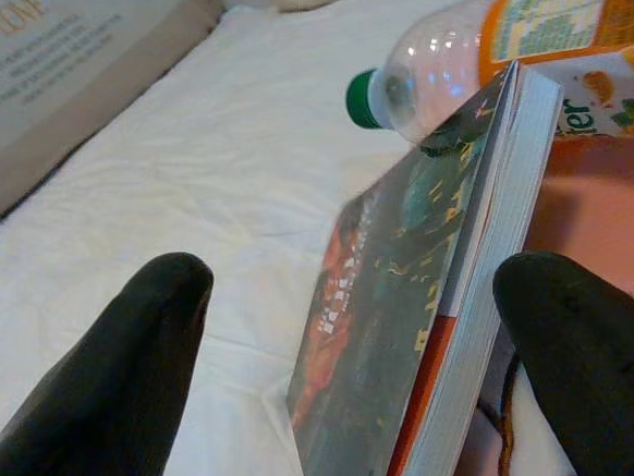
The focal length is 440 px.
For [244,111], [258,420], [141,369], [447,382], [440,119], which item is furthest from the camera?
[244,111]

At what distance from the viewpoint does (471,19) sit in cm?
14.5

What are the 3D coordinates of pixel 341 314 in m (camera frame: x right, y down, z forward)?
(0.011, 0.035, 0.206)

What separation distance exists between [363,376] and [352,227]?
0.107 m

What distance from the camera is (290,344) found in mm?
296

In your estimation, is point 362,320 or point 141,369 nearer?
point 141,369

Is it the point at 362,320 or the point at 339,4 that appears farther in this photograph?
the point at 339,4

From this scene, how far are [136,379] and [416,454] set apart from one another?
68 mm

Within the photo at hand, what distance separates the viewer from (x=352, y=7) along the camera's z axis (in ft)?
2.761

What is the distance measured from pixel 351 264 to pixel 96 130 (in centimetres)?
75.7

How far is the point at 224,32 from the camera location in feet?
3.399

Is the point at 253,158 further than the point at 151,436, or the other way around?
the point at 253,158

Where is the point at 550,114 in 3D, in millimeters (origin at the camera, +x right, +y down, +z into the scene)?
(58, -31, 110)

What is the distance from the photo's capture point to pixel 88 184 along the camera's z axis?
651 millimetres

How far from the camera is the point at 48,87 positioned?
72.8 cm

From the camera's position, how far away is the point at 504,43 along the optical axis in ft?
0.420

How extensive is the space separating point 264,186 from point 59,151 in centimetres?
47.7

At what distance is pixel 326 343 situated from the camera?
0.215m

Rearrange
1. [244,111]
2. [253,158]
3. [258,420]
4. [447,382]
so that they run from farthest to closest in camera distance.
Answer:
1. [244,111]
2. [253,158]
3. [258,420]
4. [447,382]

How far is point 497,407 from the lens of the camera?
10.9 cm

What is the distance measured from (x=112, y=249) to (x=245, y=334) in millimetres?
242

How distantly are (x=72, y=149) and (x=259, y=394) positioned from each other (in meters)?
0.677

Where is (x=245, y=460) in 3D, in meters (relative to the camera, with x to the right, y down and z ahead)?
(-0.041, 0.127, 0.253)
